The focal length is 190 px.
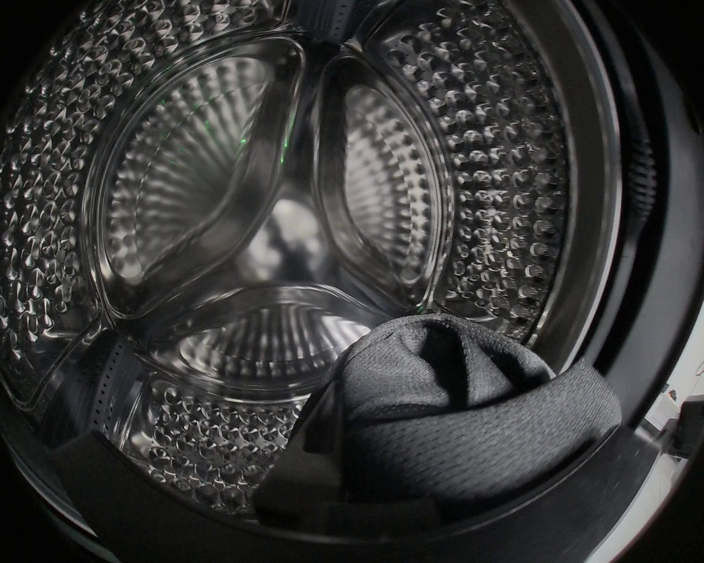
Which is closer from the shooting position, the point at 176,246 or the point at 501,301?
the point at 176,246

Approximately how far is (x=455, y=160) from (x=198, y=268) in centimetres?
35.4

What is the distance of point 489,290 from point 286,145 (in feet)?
0.998

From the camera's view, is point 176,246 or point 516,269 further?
point 516,269

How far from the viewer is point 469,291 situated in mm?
262

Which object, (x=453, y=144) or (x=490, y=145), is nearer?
(x=490, y=145)

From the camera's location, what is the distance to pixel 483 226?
0.232m

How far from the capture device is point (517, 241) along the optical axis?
0.190 m

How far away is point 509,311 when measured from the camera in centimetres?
20.3

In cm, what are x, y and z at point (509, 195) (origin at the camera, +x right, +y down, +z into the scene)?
(19.5, -10.5, 18.2)

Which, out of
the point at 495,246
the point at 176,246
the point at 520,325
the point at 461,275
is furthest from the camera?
the point at 461,275

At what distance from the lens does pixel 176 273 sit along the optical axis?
16.4cm

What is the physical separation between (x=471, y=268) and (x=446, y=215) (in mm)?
93

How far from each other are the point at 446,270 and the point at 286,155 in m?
0.281

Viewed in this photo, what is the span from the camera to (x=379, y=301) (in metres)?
0.278

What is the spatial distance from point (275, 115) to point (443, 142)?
0.725ft

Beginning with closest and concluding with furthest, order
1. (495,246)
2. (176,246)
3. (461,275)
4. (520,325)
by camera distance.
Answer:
(176,246), (520,325), (495,246), (461,275)

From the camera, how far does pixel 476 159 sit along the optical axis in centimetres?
19.7

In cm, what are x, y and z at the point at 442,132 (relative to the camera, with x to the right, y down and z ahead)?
(12.5, -20.3, 20.6)

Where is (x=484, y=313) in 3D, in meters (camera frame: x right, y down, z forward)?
(0.189, 0.047, 0.235)

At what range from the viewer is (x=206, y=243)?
0.535 feet

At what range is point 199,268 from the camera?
0.559 feet

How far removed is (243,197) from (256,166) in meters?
0.033
